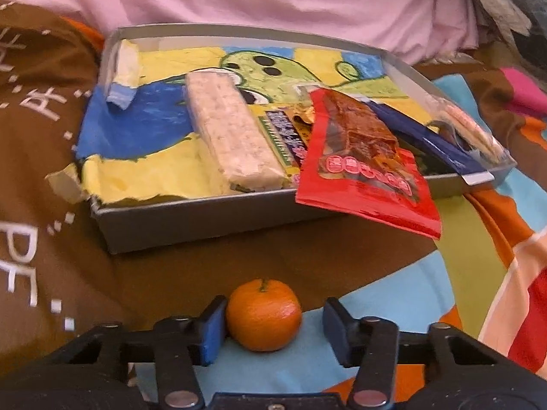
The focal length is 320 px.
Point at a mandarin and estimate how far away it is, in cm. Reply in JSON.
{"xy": [263, 316], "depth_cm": 13.6}
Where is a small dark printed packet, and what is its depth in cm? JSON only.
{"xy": [288, 135], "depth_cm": 21.2}
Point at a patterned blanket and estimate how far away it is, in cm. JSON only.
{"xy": [15, 191], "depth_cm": 10.3}
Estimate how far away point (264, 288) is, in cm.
14.5
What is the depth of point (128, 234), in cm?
13.9
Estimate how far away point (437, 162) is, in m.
0.213
